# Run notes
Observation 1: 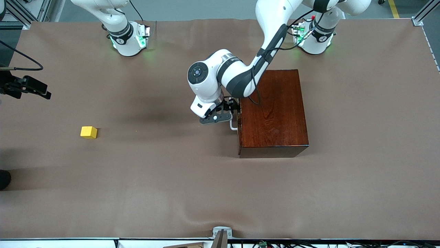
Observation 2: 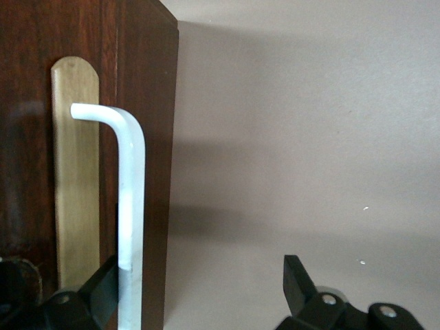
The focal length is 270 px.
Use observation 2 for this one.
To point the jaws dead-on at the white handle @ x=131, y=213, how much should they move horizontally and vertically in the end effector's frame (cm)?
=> left by 3.3 cm; up by 4.3 cm
